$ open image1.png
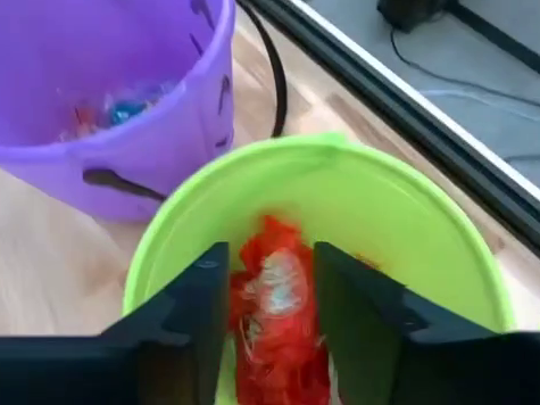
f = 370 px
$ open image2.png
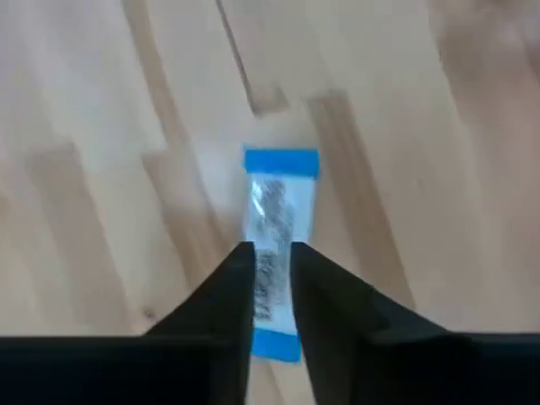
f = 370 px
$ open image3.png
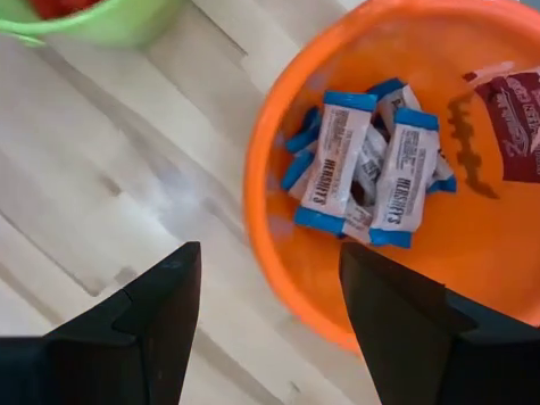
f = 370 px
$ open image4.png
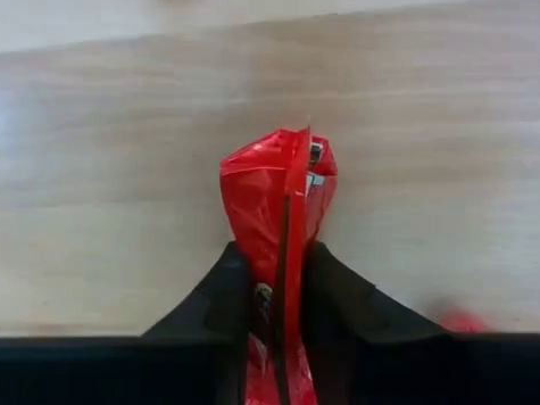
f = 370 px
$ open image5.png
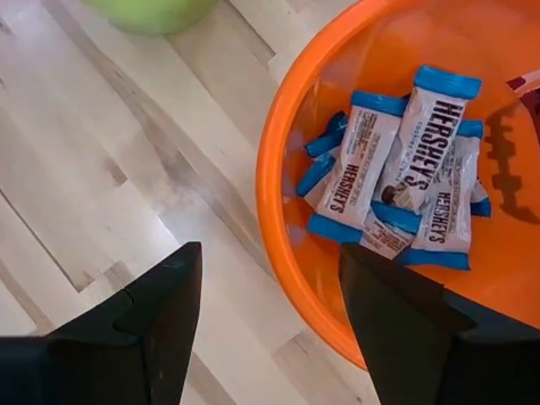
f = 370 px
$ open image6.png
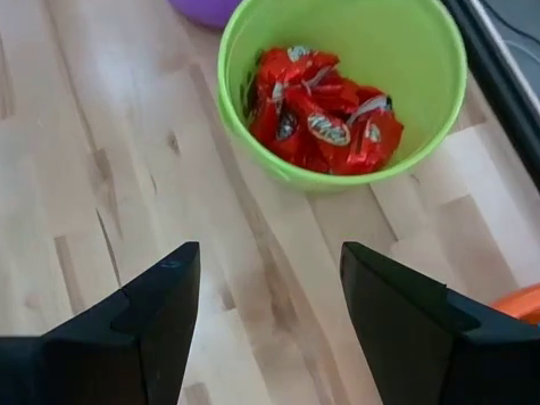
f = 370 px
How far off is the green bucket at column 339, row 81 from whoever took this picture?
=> About 30 cm
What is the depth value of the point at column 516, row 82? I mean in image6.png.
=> About 33 cm
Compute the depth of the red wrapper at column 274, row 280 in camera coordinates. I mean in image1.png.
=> About 19 cm
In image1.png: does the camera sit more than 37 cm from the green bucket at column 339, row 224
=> No
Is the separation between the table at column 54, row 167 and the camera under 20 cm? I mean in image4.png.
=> Yes
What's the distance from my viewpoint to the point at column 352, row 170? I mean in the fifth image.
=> About 23 cm
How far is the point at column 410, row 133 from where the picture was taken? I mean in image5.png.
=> About 22 cm
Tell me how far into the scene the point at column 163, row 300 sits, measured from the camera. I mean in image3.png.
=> About 7 cm
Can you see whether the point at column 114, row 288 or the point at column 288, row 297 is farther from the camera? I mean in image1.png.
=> The point at column 114, row 288
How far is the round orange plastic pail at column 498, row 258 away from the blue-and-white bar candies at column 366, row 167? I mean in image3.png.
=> About 9 cm
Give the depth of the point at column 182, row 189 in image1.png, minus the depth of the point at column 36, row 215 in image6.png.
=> -15 cm
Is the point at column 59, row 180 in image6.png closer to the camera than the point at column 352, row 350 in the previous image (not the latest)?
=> No
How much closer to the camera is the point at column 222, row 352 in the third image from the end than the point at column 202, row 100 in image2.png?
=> 13 cm
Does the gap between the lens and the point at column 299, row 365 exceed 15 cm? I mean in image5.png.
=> Yes
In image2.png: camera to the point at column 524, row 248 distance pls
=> About 17 cm
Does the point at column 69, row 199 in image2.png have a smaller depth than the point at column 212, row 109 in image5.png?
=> Yes
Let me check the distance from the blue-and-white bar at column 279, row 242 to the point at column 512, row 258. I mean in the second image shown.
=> About 10 cm
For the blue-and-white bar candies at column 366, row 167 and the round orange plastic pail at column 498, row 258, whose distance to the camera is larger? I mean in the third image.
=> The blue-and-white bar candies
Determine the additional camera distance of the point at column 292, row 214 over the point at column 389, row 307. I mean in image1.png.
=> About 15 cm
